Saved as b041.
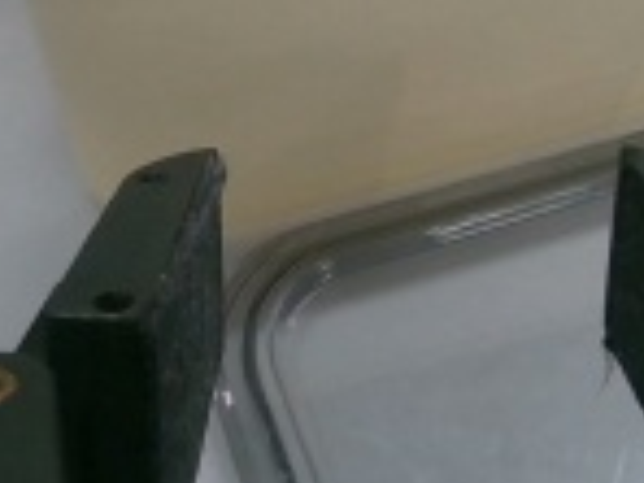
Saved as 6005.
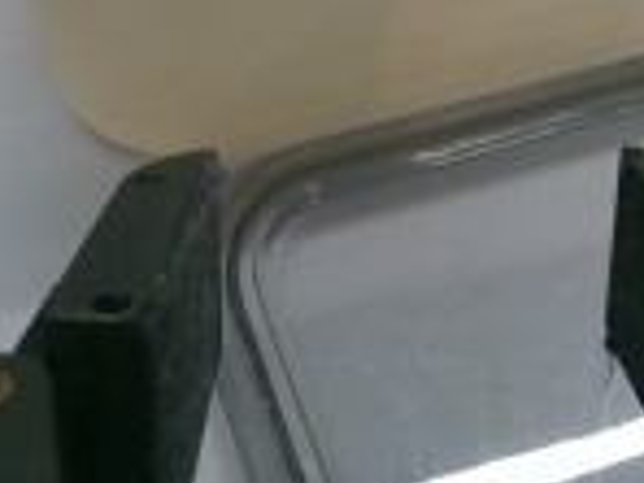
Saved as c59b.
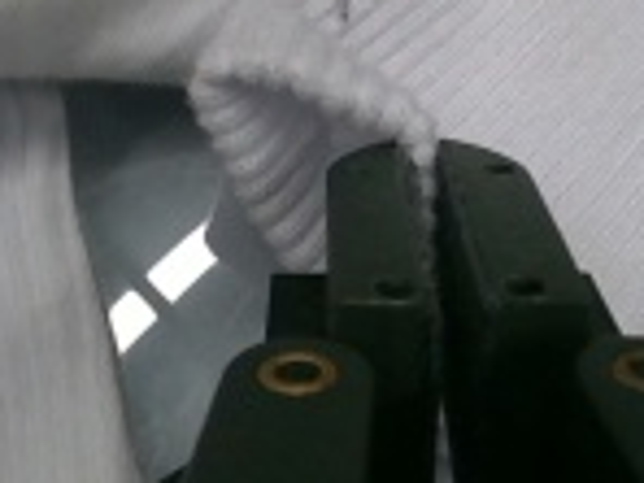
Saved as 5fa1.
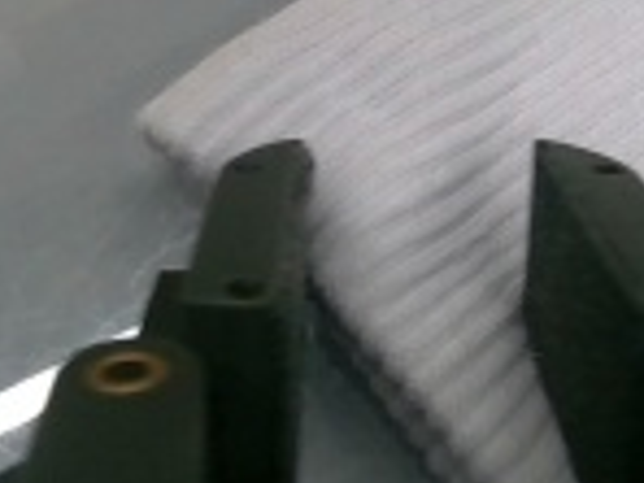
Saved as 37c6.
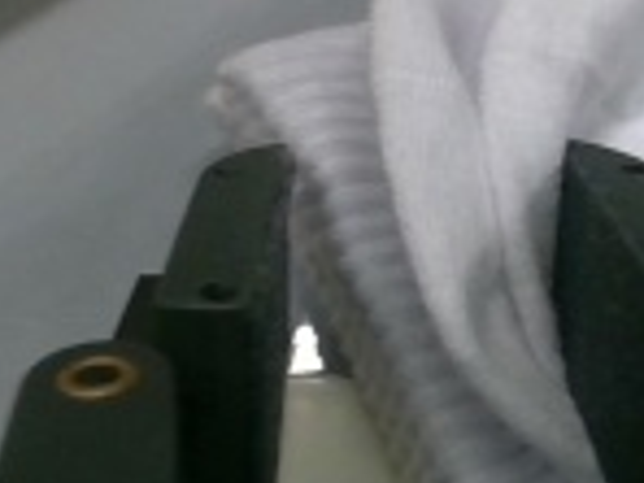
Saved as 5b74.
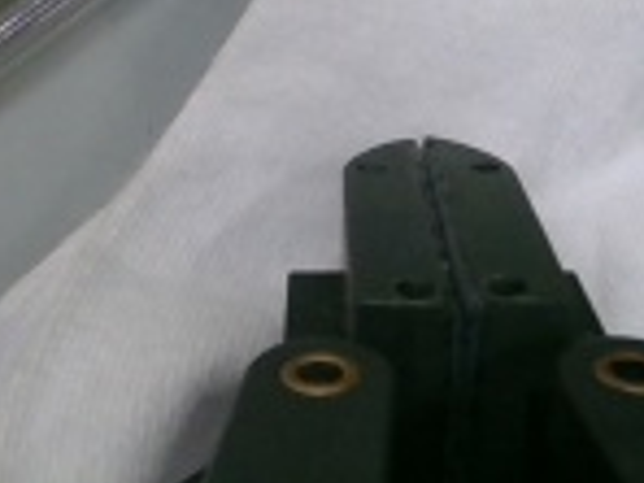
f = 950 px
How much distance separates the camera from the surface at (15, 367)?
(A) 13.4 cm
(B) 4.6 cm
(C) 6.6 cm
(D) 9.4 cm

D

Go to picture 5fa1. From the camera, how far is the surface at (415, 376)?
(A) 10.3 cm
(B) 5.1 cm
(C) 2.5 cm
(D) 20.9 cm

A

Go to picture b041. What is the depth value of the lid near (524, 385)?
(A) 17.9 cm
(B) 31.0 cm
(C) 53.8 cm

A

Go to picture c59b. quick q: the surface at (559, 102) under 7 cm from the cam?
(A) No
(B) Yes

A

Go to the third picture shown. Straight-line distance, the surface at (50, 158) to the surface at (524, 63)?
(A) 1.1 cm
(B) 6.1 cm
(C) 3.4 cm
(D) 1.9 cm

B

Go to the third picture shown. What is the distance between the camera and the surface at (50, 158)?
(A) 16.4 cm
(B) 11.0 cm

B

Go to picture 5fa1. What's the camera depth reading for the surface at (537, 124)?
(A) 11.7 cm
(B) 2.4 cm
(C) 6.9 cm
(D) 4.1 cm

A

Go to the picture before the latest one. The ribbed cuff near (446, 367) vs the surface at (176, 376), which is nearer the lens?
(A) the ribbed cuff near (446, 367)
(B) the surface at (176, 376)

B

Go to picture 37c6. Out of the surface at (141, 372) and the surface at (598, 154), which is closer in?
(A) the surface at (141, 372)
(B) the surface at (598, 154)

A

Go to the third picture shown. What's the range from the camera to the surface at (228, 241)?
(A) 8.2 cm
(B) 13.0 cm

B

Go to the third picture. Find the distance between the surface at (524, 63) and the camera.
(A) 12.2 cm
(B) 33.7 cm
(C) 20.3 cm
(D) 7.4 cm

A

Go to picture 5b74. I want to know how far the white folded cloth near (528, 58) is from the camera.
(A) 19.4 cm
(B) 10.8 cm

B

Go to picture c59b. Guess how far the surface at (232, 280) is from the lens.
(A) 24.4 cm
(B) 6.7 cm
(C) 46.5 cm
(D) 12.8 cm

D

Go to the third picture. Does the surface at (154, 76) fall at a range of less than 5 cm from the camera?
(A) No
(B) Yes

A

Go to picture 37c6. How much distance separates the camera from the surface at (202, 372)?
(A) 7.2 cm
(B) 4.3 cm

A

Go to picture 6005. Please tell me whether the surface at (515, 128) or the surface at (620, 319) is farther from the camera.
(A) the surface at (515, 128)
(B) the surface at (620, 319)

A

